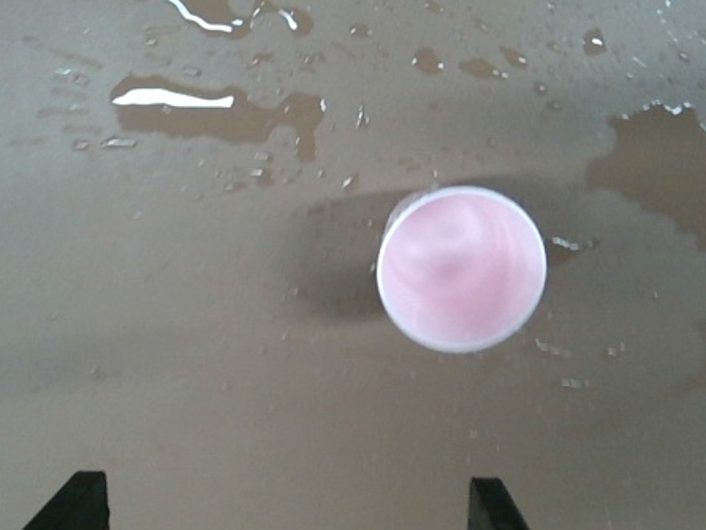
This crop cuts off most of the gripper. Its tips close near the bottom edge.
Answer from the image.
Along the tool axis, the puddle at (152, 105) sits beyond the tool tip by 19cm.
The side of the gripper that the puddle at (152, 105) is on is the left.
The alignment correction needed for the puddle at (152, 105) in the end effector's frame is 9cm left and 14cm up.
